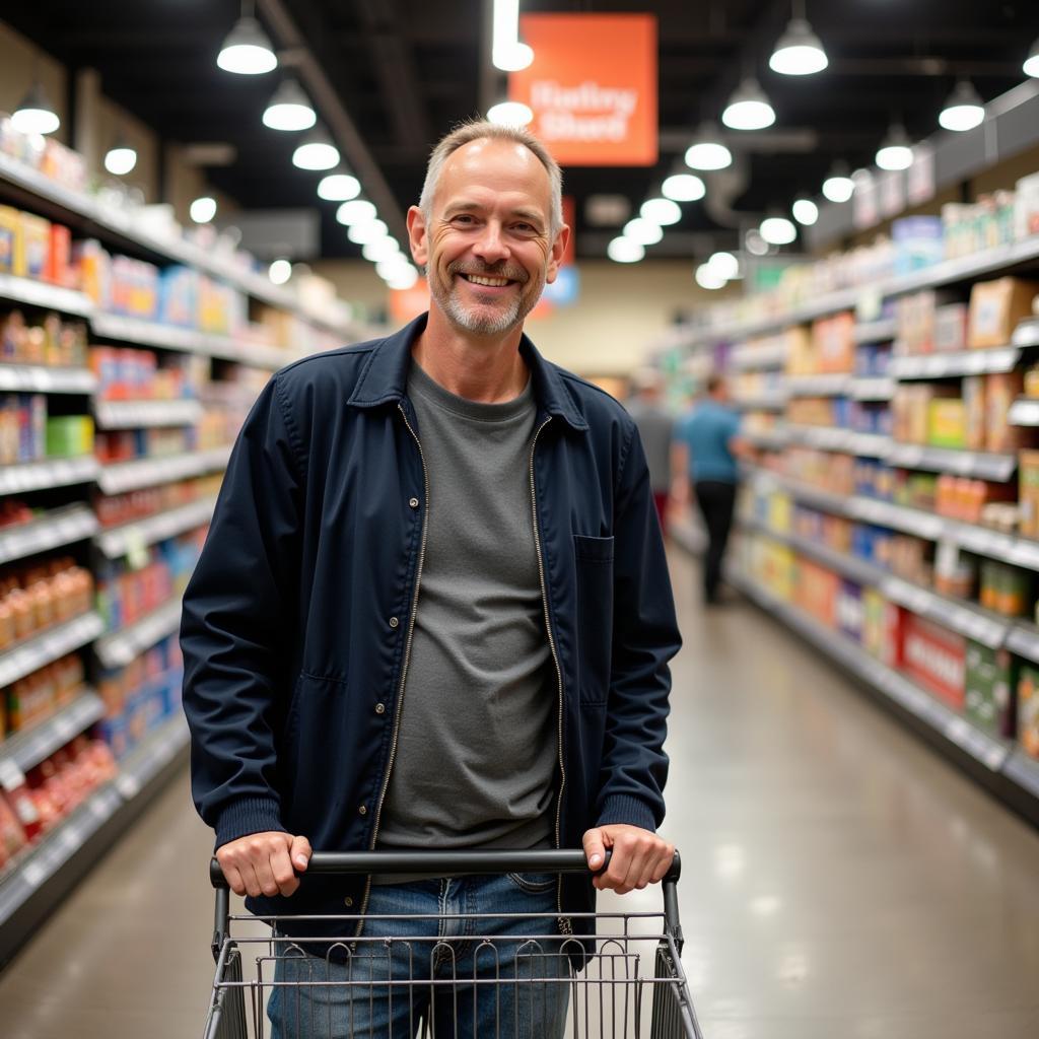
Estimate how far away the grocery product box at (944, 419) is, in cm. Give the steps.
Edge pixels: (946, 397), (946, 448)
Physical span ≈ 25.7 cm
Span in the image = 448 - 397 = 51 px
Focal length ≈ 1230 px
Depth = focal length * physical span / span in the image = 1230 * 25.7 / 51 = 619.8 cm
